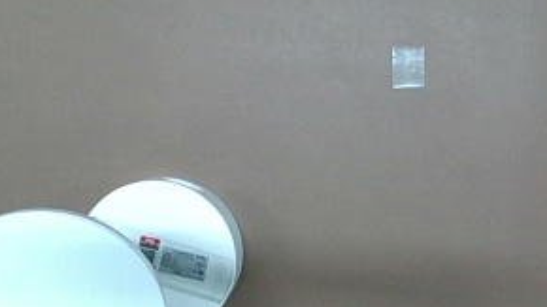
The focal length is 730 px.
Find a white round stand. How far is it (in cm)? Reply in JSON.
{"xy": [176, 219], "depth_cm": 53.0}
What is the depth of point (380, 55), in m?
0.547
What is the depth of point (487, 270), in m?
0.568
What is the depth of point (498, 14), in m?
0.543
